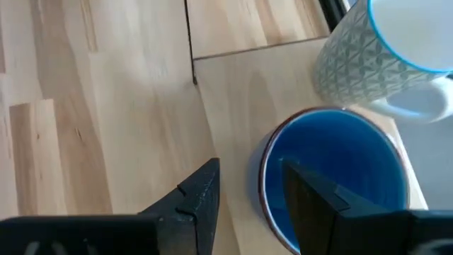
In the direction the gripper is pointing, how far off is the patterned white mug near <383, 49>? Give it in inches.

The patterned white mug near <383, 49> is 2.4 in ahead.

left or right to line up w/ the patterned white mug near <383, 49>?

That's right.

Find how much the patterned white mug near <383, 49> is above or below the end effector axis, per the wrist camera. Give it in inches.

A correction of 2.0 in up.

